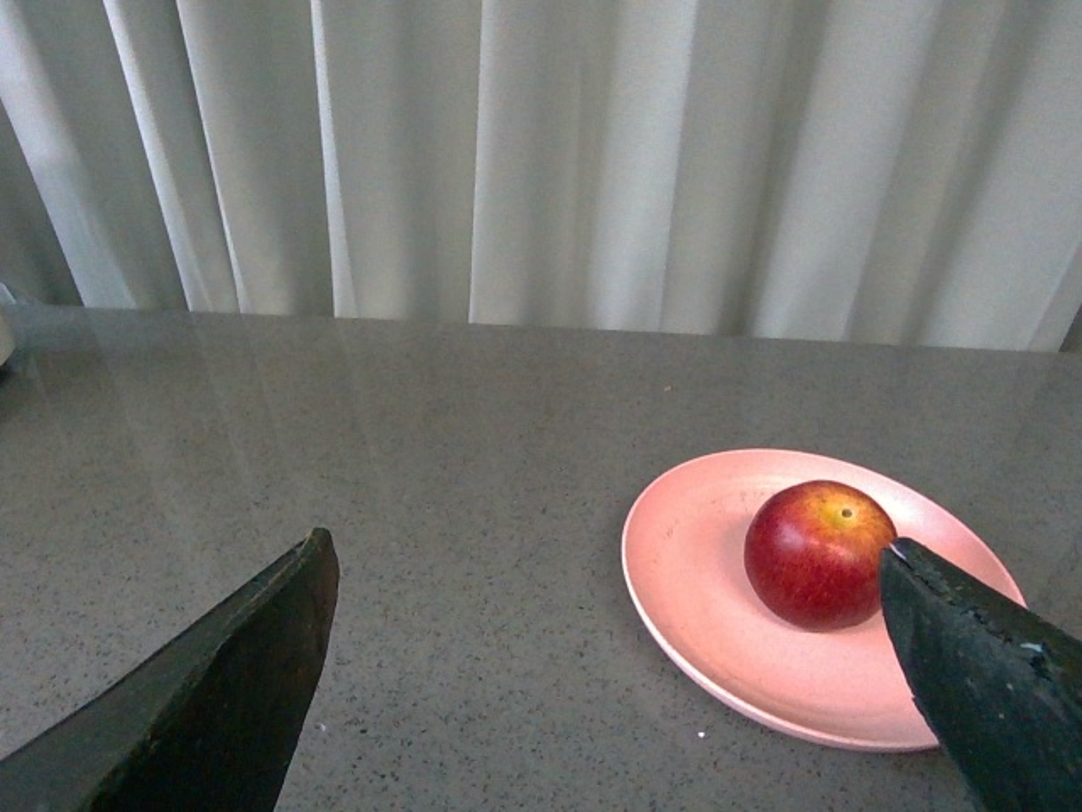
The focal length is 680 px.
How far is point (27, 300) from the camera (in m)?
0.804
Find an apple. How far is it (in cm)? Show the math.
Pixel: (817, 550)
Endpoints: (798, 625), (835, 483)
Apparent size = √((835 − 798)² + (625 − 483)²) = 147 px
Actual size ≈ 8.1 cm
Distance = focal length × actual size ÷ apparent size = 680 × 8.1 ÷ 147 = 37.5 cm
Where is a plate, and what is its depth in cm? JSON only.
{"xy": [710, 608], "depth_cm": 39.5}
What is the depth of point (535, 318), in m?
0.761
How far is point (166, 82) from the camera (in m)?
0.622
